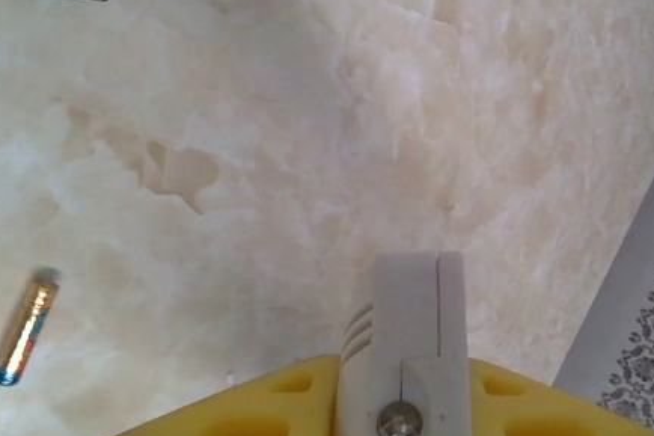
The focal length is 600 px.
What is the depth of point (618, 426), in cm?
6.9
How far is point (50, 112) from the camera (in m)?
0.22
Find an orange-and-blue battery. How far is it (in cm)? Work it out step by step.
Position in the image: (26, 323)
Endpoints: (0, 383), (45, 278)
Size in pixels = √((45 - 0)² + (383 - 278)²) = 114 px
Real size ≈ 4.5 cm
Distance = focal length · real size / size in pixels = 600 · 4.5 / 114 = 23.7 cm
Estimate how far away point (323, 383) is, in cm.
8.0
